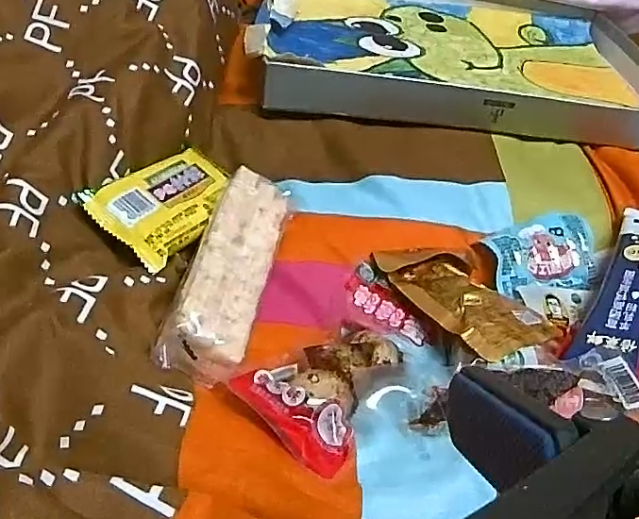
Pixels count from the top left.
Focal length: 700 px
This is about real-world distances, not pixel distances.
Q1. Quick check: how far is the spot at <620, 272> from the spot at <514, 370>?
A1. approx 4.7 inches

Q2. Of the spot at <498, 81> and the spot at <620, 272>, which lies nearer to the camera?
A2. The spot at <620, 272>, it seems.

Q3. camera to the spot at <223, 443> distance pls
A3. Around 10.3 inches.

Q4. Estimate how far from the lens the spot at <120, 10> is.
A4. It's about 16.5 inches away.

